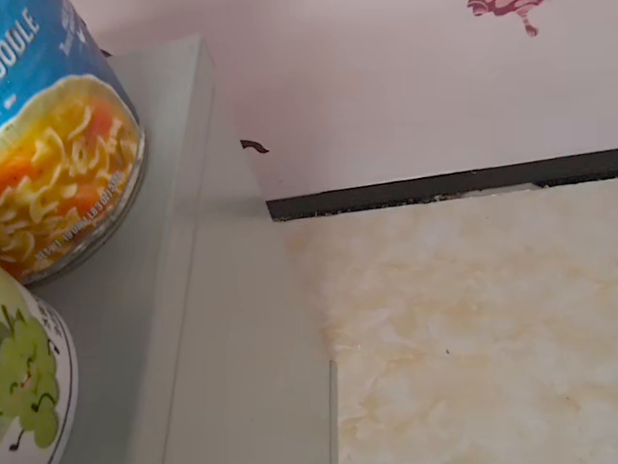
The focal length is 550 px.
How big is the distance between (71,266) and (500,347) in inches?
15.75

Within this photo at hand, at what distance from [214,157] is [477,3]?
0.34 metres

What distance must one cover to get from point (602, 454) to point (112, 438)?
40.0 cm

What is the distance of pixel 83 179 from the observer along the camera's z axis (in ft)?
0.49

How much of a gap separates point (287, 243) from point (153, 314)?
1.385 ft

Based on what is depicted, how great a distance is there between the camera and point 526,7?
0.49 m

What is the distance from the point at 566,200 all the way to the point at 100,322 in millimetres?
477

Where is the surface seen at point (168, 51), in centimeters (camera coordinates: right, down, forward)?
(-5.5, -6.7, 21.0)

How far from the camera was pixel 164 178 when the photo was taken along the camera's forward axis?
17.8 cm

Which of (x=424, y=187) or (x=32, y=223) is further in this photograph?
(x=424, y=187)

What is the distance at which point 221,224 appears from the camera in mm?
223

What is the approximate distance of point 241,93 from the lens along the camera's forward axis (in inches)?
20.75

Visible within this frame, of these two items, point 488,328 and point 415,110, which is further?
point 415,110

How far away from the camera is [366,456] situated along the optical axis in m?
0.47

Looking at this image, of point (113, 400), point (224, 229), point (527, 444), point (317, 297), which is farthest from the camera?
point (317, 297)

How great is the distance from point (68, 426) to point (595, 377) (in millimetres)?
425

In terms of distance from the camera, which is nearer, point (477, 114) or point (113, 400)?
point (113, 400)

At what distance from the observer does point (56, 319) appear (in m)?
0.15

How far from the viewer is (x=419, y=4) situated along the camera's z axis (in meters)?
0.48

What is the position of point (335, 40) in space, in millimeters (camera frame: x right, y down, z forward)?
(17, -152, 493)

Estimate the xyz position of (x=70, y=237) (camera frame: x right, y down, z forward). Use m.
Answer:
(-0.072, 0.002, 0.155)

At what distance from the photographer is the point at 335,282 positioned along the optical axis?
1.784 ft

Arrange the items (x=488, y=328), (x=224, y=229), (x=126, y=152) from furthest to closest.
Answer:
(x=488, y=328), (x=224, y=229), (x=126, y=152)
